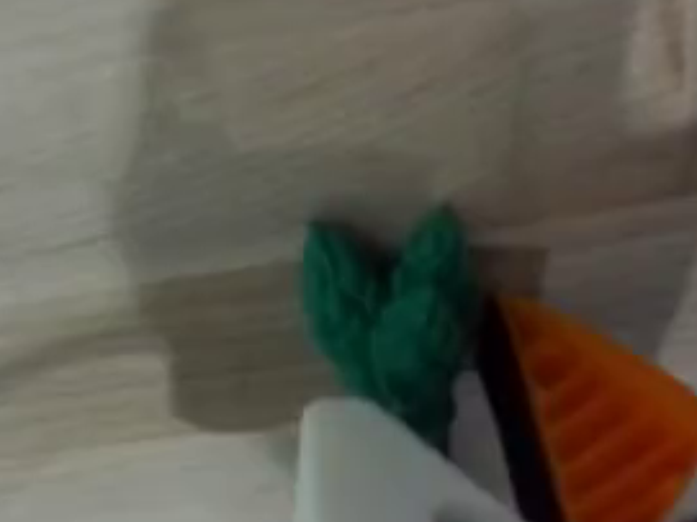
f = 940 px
<question>How far from the camera would you say the spot at pixel 81,70 is?</question>
<answer>151mm</answer>
<question>Any idea how far the spot at pixel 268,199 is from the spot at pixel 579,163?</question>
<answer>56mm</answer>
<question>So is the spot at pixel 68,343 further from the camera than 90mm, would you say? Reply YES or NO.</question>
<answer>YES</answer>
<question>For this image, determine the depth of the spot at pixel 271,412.</question>
<answer>187mm</answer>
<question>What's the depth to the spot at pixel 245,235?</question>
<answer>168mm</answer>
